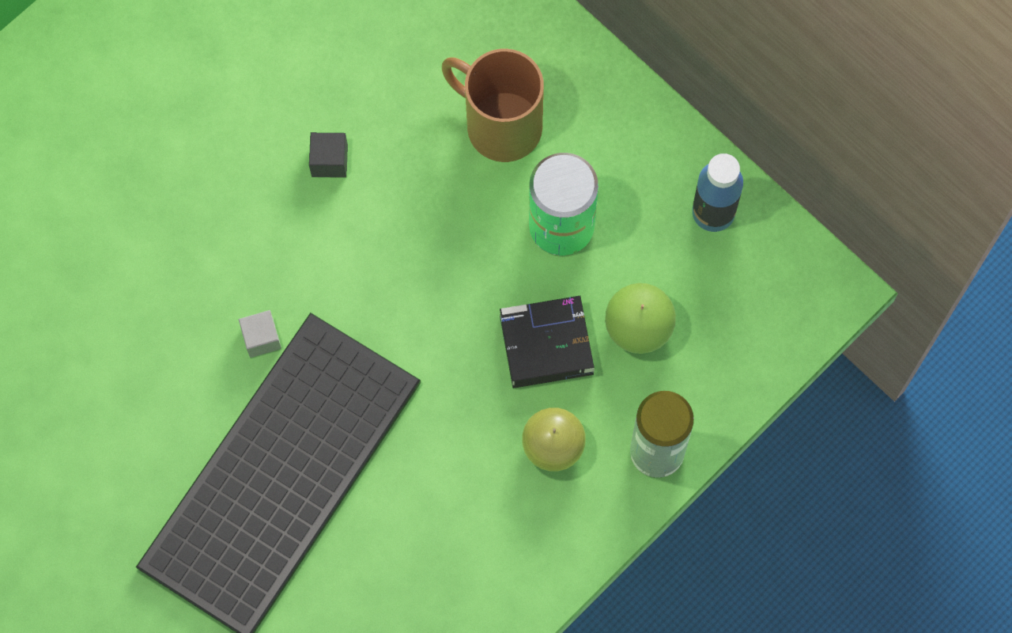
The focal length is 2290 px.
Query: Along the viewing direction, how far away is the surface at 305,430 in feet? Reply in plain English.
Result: 7.3 ft from the camera.
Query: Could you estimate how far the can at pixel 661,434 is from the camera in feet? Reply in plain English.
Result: About 6.9 ft.
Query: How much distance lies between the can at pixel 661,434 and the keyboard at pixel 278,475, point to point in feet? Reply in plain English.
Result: Looks like 1.2 ft.
